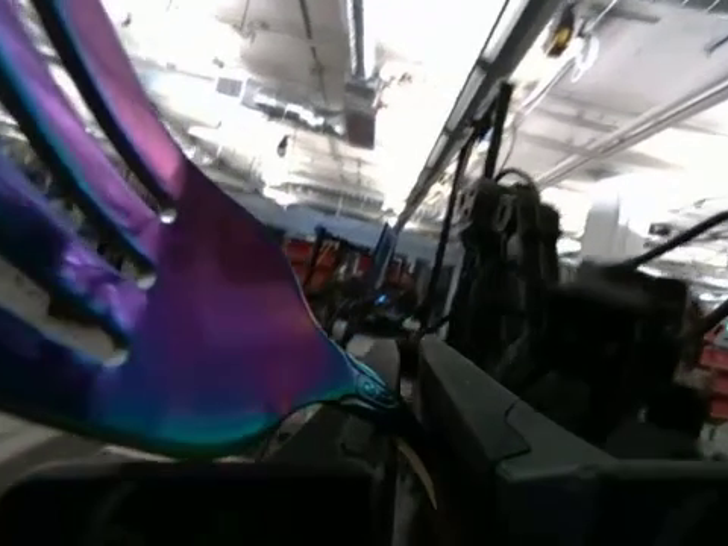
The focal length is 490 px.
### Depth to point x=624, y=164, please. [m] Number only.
4.461

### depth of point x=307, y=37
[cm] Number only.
404.0

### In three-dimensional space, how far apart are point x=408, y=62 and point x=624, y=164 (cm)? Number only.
220.8

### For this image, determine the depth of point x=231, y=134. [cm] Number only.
536.6

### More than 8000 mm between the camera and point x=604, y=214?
no

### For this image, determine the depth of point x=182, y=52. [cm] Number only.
453.1

